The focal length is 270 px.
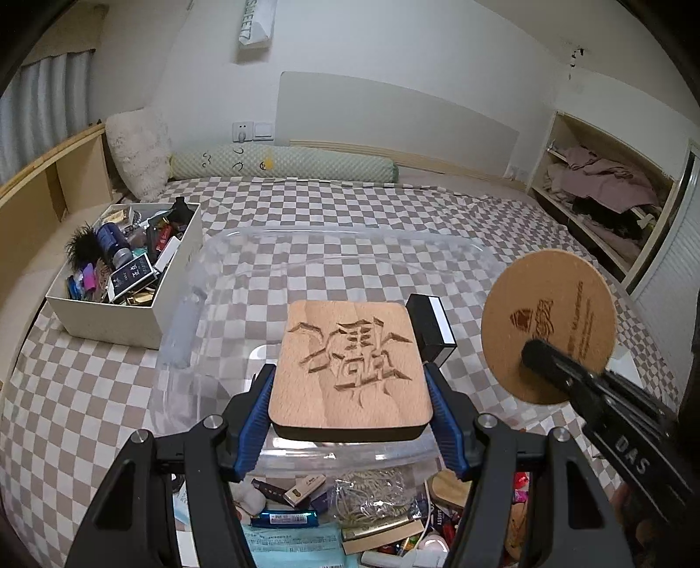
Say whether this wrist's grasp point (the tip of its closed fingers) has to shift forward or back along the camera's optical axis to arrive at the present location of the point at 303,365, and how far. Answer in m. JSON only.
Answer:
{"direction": "back", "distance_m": 0.025}

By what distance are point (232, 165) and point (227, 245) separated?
0.715 metres

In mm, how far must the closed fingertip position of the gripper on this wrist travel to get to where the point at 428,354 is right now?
229

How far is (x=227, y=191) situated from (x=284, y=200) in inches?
8.00

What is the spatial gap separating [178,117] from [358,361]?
1.159 metres

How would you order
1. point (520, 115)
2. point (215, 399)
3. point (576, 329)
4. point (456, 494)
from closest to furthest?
point (576, 329), point (456, 494), point (215, 399), point (520, 115)

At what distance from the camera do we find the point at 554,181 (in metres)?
1.040

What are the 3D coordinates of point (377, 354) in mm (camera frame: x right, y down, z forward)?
(13, 23, 112)

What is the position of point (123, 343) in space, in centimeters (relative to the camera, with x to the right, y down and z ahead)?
(-39.8, 7.8, 34.7)

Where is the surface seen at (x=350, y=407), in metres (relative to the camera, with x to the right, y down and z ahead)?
(0.001, 0.039, 0.091)

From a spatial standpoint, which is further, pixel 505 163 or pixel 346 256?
pixel 505 163

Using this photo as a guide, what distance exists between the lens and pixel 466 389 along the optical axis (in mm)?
408

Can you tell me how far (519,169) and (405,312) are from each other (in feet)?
5.035

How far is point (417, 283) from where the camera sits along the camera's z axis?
0.572 meters

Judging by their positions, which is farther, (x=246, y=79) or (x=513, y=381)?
(x=246, y=79)

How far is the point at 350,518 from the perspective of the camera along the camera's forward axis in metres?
0.231

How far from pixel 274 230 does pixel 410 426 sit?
27.2cm

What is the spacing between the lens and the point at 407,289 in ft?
1.818

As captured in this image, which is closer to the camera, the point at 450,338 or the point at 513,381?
the point at 513,381

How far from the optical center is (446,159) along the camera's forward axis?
3.504 ft

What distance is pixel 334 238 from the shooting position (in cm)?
32.0

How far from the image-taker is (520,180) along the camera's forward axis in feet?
3.889

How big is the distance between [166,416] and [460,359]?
455 millimetres

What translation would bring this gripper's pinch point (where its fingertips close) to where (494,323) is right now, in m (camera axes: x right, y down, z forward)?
(0.094, -0.020, 0.022)

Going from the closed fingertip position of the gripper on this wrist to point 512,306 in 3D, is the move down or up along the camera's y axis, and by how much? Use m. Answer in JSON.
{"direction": "up", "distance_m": 0.031}

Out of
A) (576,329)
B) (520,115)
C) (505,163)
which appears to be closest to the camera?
(576,329)

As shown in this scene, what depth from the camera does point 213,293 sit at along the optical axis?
0.273 metres
